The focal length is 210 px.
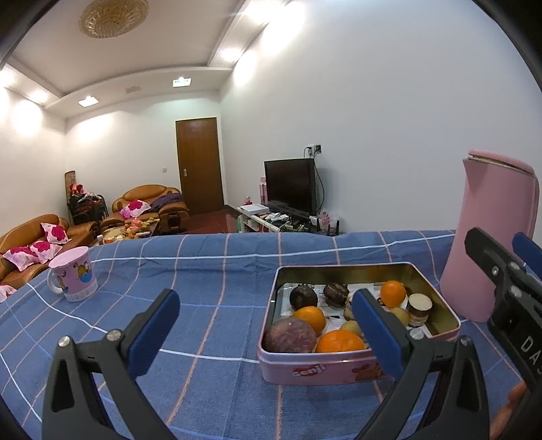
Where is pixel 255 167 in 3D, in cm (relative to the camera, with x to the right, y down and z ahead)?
(-12.4, -88.2, 274.5)

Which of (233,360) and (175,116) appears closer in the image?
(233,360)

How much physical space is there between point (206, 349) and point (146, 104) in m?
4.732

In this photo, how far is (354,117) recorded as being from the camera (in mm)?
1130

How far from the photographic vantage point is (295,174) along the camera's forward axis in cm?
164.7

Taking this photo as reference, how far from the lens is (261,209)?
7.079 feet

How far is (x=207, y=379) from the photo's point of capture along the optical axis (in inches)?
6.20

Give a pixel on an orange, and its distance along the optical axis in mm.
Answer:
[340,342], 153 mm

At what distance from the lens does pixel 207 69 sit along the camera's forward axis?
2.716 m

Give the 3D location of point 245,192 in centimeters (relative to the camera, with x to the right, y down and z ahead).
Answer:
(-31.7, -63.4, 331.8)

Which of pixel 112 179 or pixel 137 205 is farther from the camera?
pixel 112 179

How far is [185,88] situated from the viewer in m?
3.307

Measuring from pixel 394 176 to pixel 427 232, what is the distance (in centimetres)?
86.7

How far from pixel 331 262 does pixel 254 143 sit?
2662mm

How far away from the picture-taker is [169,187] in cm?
385.1

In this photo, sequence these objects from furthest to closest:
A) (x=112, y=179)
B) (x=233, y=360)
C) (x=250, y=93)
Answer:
1. (x=112, y=179)
2. (x=250, y=93)
3. (x=233, y=360)

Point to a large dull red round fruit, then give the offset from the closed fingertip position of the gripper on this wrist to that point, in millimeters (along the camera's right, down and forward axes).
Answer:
(290, 335), offset (22, 54, 30)

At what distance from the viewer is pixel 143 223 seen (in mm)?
1934

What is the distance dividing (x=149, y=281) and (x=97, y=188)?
4354 millimetres
